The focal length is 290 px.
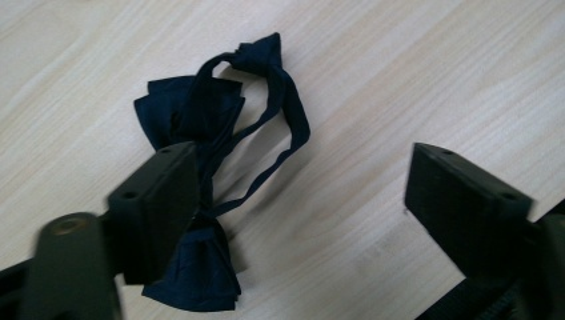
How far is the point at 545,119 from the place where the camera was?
14.5 cm

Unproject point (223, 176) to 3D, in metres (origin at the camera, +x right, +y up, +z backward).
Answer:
(-0.031, -0.009, -0.153)

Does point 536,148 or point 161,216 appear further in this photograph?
point 536,148

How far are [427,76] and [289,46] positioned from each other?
0.073 m

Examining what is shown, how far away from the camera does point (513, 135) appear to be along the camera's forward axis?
146mm

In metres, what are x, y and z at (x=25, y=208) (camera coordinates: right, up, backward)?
(-0.142, -0.027, -0.159)

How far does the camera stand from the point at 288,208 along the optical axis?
0.151 meters

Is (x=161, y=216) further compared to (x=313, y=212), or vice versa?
(x=313, y=212)

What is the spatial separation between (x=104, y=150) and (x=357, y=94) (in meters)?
0.140

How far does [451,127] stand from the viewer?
0.148m

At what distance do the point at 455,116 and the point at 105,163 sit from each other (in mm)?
187

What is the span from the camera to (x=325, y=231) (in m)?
0.150

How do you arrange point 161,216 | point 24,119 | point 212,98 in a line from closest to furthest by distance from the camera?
point 161,216 < point 212,98 < point 24,119

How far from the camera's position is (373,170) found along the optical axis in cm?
14.9

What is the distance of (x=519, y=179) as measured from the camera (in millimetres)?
145

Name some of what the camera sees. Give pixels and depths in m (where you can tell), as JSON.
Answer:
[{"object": "dark blue bow tie", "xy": [200, 194]}, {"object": "thin neck strap", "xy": [297, 126], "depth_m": 0.148}]

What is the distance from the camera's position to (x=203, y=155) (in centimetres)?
13.6

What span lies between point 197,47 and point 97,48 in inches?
2.22
